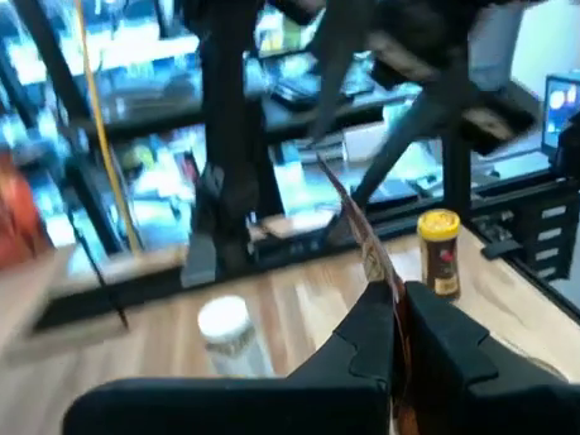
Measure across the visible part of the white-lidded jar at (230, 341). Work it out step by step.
Real size ≈ 4.6 cm
Opposite edges: (208, 352), (255, 331)
Size in pixels = sqrt((255 - 208)^2 + (352 - 331)^2) = 51 px
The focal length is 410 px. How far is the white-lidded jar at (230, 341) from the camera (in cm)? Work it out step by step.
Depth = focal length * real size / size in pixels = 410 * 4.6 / 51 = 37.0 cm
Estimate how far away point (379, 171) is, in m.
0.60
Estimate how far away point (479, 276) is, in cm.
54.8
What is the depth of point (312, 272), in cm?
61.1
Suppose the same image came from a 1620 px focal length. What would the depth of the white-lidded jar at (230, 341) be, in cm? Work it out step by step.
Depth = focal length * real size / size in pixels = 1620 * 4.6 / 51 = 146.1 cm
